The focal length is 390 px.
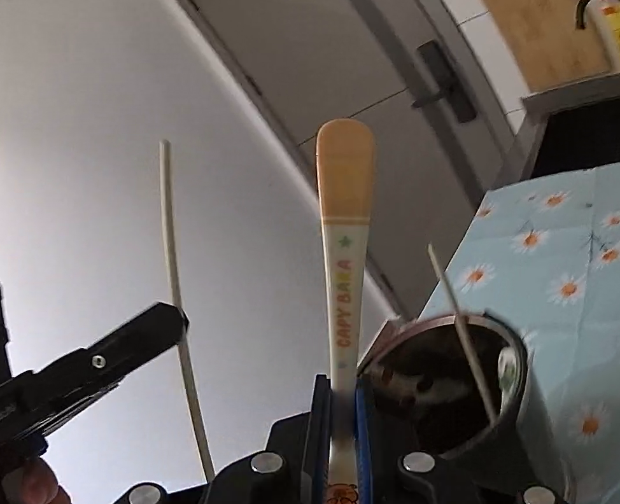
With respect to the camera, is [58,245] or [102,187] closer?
[58,245]

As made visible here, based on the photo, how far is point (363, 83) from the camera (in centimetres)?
127.1

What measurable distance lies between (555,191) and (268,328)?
4.131ft

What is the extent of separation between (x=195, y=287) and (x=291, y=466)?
4.630ft

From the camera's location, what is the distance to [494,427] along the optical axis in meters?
0.14

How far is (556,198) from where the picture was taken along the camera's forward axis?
529 millimetres

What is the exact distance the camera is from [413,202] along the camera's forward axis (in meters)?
1.49

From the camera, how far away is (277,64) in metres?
1.41

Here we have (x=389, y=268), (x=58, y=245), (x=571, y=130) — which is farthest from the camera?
(x=389, y=268)

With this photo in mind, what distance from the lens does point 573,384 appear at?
0.28m

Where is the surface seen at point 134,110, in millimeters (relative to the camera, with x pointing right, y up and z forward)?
(-680, 558, 1338)

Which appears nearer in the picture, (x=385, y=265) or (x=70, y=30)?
(x=70, y=30)

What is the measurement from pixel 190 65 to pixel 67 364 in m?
1.67

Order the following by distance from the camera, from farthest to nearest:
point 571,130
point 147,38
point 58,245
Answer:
1. point 147,38
2. point 58,245
3. point 571,130

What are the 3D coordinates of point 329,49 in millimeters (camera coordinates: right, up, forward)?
(56, 718, 1254)

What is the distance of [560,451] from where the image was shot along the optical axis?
0.768ft

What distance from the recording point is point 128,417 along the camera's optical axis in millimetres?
1171

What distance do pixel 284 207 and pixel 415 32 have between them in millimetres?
937

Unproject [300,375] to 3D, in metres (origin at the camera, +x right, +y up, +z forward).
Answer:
(-0.047, -0.536, 1.654)

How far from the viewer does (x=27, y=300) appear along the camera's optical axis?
1031mm

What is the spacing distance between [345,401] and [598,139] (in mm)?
809

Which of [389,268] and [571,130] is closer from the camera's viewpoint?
[571,130]

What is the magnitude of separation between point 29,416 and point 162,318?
0.07 metres
